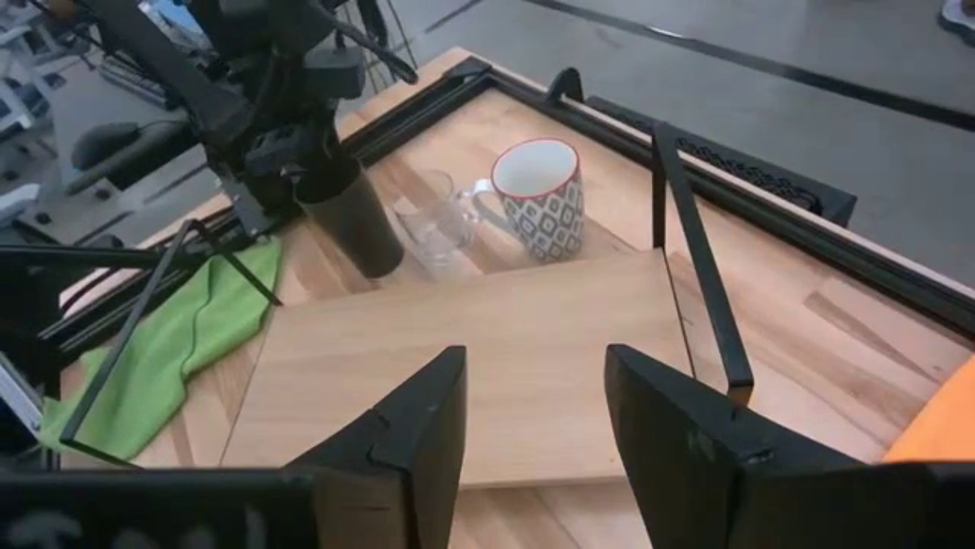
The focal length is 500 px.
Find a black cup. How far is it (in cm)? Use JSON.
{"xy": [337, 199], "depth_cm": 49.3}
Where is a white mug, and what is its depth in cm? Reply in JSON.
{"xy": [537, 176], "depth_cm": 47.0}
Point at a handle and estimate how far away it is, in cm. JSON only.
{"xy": [485, 212], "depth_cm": 59.1}
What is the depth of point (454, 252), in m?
0.577
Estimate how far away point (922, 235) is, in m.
1.373
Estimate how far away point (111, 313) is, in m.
0.677
